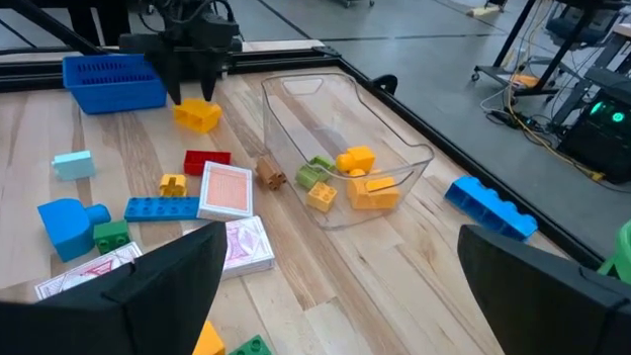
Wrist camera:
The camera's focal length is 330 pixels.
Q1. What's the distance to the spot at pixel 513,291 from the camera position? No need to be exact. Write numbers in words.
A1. eight centimetres

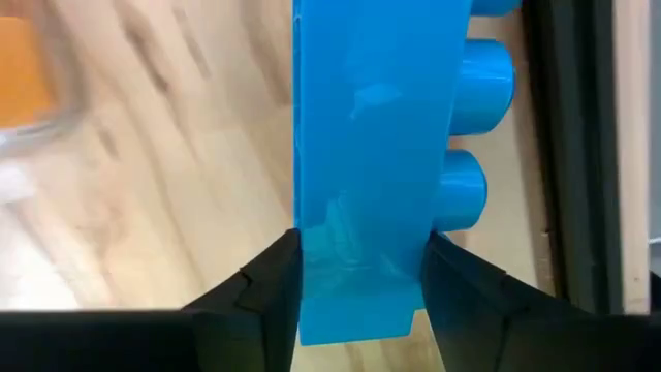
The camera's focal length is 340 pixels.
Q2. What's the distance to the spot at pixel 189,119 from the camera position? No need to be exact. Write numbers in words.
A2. fifteen centimetres

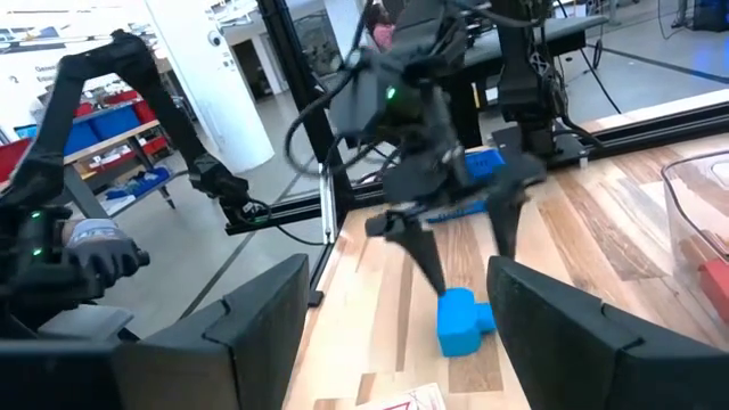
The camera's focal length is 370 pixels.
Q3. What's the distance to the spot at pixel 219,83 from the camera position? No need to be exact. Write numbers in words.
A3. three hundred seventy-nine centimetres

